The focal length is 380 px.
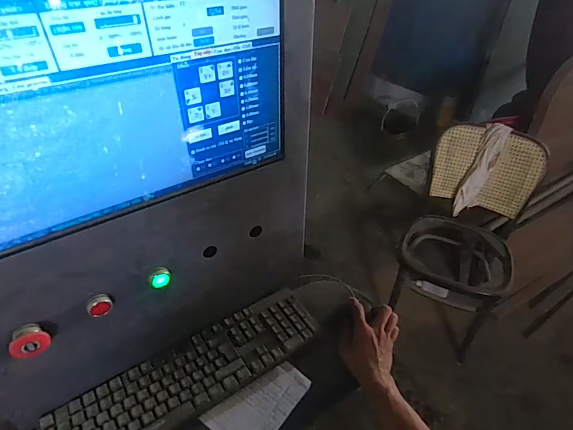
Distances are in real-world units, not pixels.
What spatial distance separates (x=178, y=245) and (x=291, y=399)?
31.1 centimetres

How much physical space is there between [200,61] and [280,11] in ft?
0.36

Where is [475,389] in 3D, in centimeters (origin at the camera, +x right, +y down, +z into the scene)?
(78.2, 71.9, 152.1)

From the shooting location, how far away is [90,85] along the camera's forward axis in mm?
376

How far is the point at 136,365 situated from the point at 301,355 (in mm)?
967

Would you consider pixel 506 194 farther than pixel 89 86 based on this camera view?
Yes

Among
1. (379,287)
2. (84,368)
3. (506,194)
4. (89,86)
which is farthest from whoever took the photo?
(379,287)

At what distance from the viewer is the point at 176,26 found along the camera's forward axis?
390mm

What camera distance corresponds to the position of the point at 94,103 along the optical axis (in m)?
0.39

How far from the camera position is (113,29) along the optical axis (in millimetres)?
362

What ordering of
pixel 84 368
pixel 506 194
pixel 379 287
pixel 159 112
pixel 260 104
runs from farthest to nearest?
pixel 379 287 → pixel 506 194 → pixel 84 368 → pixel 260 104 → pixel 159 112

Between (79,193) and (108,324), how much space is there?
0.22 m

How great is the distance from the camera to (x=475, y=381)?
1.55m

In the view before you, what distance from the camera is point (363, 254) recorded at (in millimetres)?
2136

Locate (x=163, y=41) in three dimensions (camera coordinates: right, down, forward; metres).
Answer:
(-0.123, -0.175, 0.391)

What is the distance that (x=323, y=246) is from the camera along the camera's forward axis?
2.21 metres

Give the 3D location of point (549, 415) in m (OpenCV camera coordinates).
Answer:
(1.018, 0.772, 1.407)

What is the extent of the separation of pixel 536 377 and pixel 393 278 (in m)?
0.69

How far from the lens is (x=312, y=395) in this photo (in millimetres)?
1431

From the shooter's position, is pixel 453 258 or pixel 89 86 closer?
pixel 89 86

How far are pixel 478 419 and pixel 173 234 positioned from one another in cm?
150.3

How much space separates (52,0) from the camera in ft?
1.07

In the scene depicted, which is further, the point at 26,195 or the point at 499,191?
the point at 499,191
